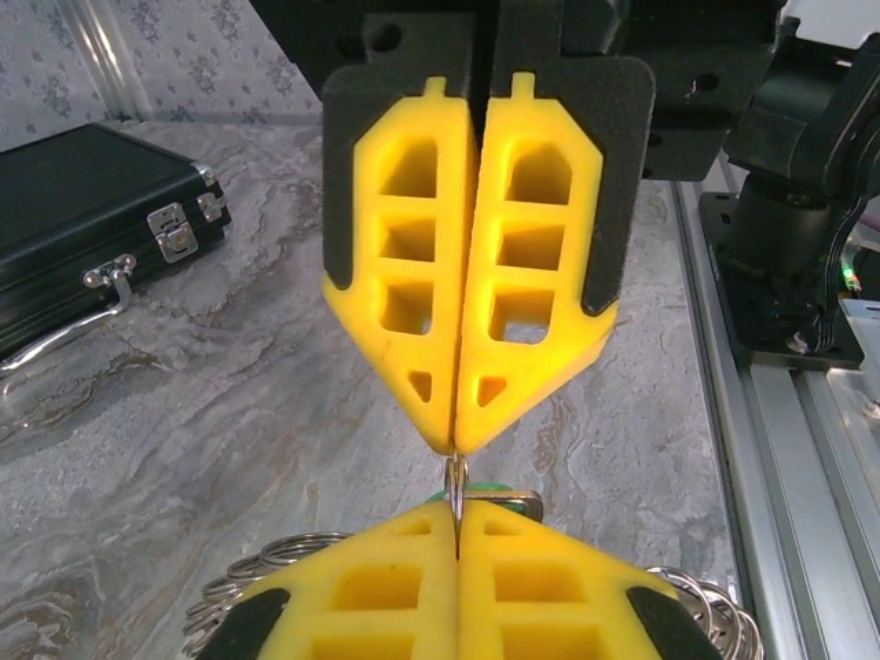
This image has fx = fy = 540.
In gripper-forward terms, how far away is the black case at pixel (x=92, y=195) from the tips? Moving straight along its axis, the tool tip reaches the level of the black case at pixel (x=92, y=195) after 12.4 inches.
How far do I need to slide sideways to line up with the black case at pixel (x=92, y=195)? The side offset from the fingertips to the black case at pixel (x=92, y=195) works out to 10.2 inches to the left.
